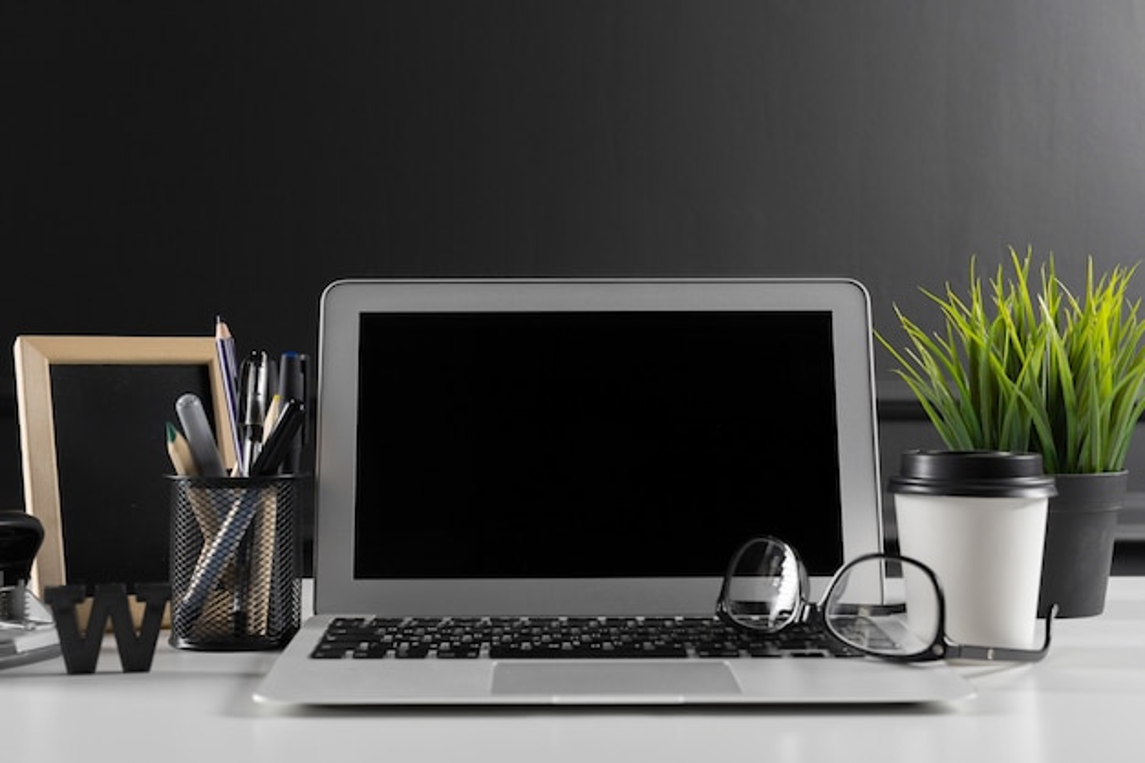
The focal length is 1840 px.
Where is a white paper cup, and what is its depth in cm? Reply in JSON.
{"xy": [977, 538], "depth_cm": 97.3}
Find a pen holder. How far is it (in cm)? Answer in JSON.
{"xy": [235, 562], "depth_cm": 100.1}
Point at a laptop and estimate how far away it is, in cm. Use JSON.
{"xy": [584, 482], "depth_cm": 106.7}
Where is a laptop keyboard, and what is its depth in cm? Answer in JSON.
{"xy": [560, 639], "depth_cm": 95.5}
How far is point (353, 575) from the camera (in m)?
1.050
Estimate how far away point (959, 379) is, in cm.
111.6
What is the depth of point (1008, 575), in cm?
97.3
